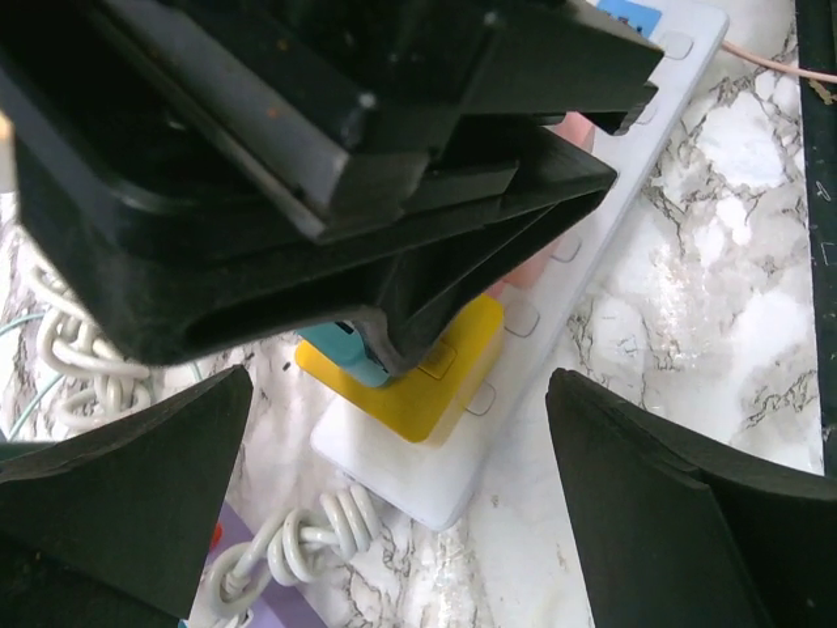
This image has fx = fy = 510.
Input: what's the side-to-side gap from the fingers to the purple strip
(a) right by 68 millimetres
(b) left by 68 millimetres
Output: (b)
